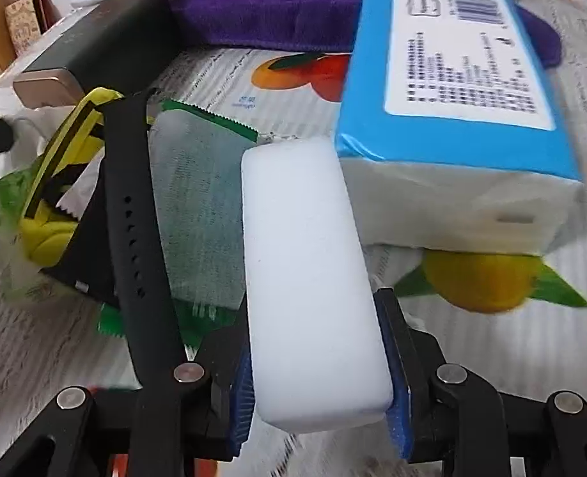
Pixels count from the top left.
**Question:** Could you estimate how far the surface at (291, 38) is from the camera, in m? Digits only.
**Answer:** 0.258

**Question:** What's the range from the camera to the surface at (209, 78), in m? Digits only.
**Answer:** 0.267

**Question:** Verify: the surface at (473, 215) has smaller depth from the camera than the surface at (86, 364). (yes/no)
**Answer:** Yes.

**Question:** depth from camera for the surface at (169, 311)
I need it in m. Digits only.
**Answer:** 0.132

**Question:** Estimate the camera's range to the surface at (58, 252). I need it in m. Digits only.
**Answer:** 0.139

